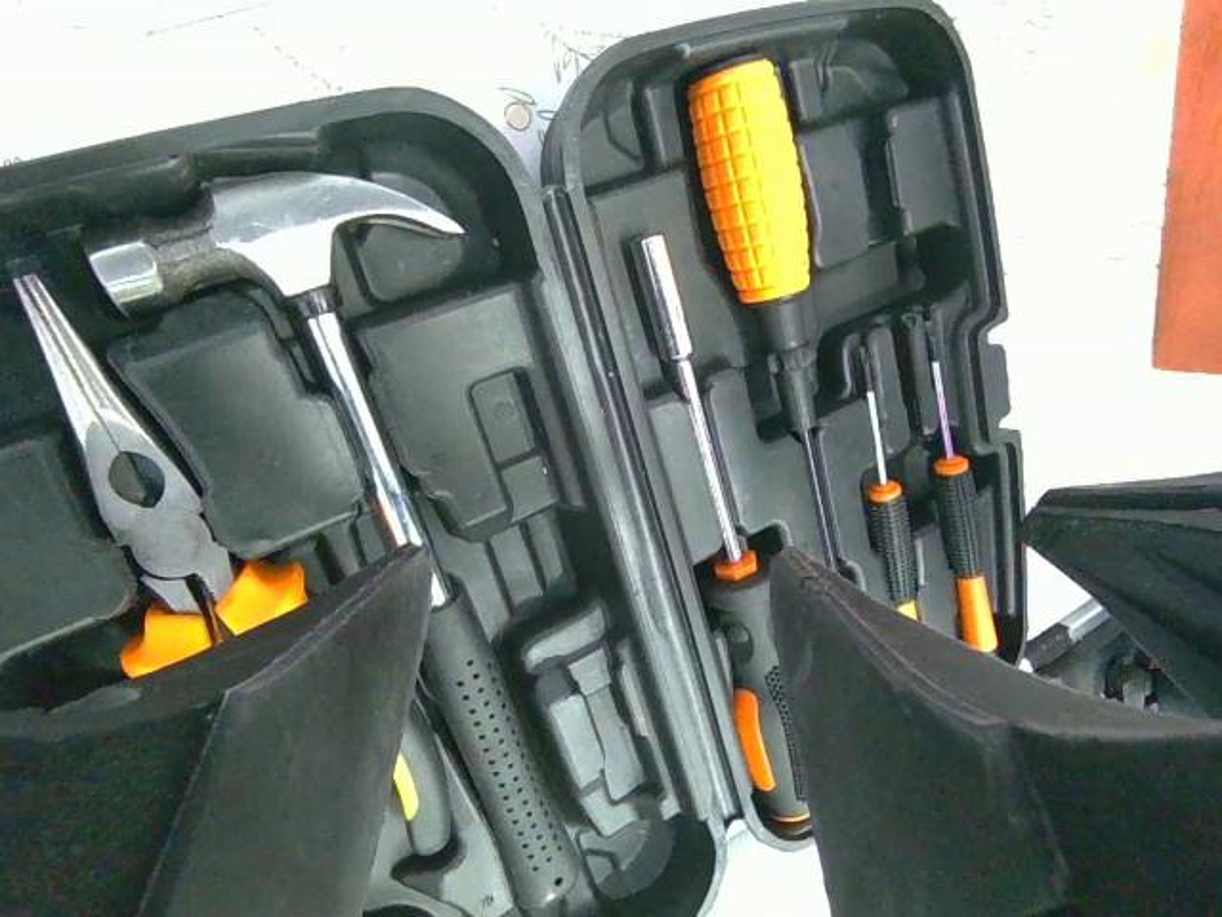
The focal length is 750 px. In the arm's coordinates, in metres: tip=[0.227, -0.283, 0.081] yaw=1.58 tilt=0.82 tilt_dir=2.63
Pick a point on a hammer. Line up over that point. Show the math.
Hammer: at (264, 230)
Where the gripper would land: (513, 512)
Offset right in the picture ≈ -0.052 m
Offset up in the picture ≈ 0.066 m
Picture right, in the arm's axes = (cos(yaw), sin(yaw)) = (cos(1.58), sin(1.58)) = (-0.009, 1.000)
Picture up, in the arm's axes = (-sin(yaw), cos(yaw)) = (-1.000, -0.009)
Move = offset right * picture right + offset up * picture up = -0.052 * (-0.009, 1.000) + 0.066 * (-1.000, -0.009) = (-0.066, -0.053) m
Target = tip + move = (0.227, -0.283) + (-0.066, -0.053) = (0.161, -0.336) m
Length of the move = sqrt((-0.066)^2 + (-0.053)^2) = 0.085 m
Lined up before moving (within 0.02 m)? 0.085 >= 0.02, so no
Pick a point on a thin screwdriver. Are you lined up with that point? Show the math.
Thin screwdriver: at (951, 469)
Where the gripper would land: (513, 512)
Offset right in the picture ≈ 0.161 m
Offset up in the picture ≈ -0.002 m
Picture right, in the arm's axes = (cos(yaw), sin(yaw)) = (cos(1.58), sin(1.58)) = (-0.009, 1.000)
Picture up, in the arm's axes = (-sin(yaw), cos(yaw)) = (-1.000, -0.009)
Move = offset right * picture right + offset up * picture up = 0.161 * (-0.009, 1.000) + (-0.002) * (-1.000, -0.009) = (0.001, 0.161) m
Target = tip + move = (0.227, -0.283) + (0.001, 0.161) = (0.228, -0.122) m
Length of the move = sqrt(0.001^2 + 0.161^2) = 0.161 m
Lined up (within 0.02 m)? 0.161 >= 0.02, so no
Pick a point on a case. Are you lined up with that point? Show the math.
Case: at (537, 425)
Where the gripper would land: (513, 512)
Offset right in the picture ≈ 0.007 m
Offset up in the picture ≈ 0.022 m
Picture right, in the arm's axes = (cos(yaw), sin(yaw)) = (cos(1.58), sin(1.58)) = (-0.009, 1.000)
Picture up, in the arm's axes = (-sin(yaw), cos(yaw)) = (-1.000, -0.009)
Move = offset right * picture right + offset up * picture up = 0.007 * (-0.009, 1.000) + 0.022 * (-1.000, -0.009) = (-0.022, 0.007) m
Target = tip + move = (0.227, -0.283) + (-0.022, 0.007) = (0.205, -0.276) m
Length of the move = sqrt((-0.022)^2 + 0.007^2) = 0.023 m
Lined up (within 0.02 m)? 0.023 >= 0.02, so no
